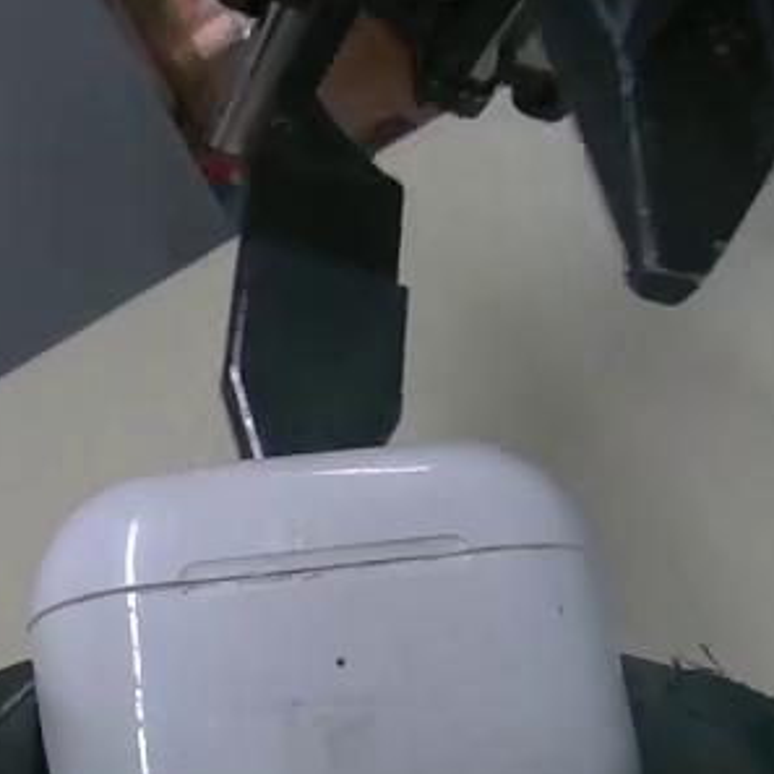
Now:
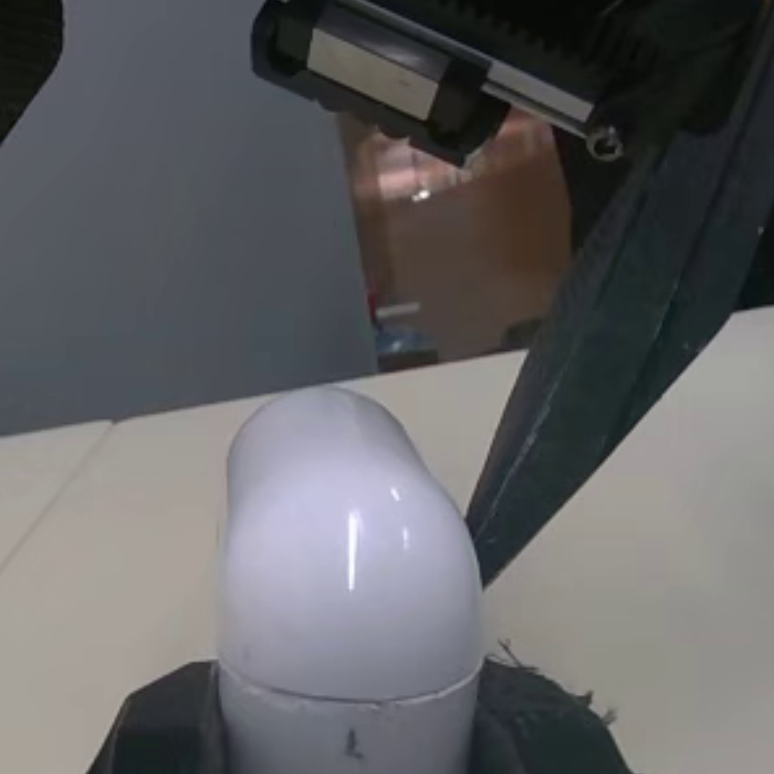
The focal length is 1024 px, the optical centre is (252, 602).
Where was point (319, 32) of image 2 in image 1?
moved
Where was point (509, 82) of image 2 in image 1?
moved
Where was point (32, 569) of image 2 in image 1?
out of view
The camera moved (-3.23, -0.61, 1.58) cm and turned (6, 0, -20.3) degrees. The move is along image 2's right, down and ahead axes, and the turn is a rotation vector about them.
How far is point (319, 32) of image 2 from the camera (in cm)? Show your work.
In image 1: it moved, so can't triangulate
Depth ~ 12.3 cm
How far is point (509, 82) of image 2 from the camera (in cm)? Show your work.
In image 1: it moved, so can't triangulate
Depth ~ 12.0 cm
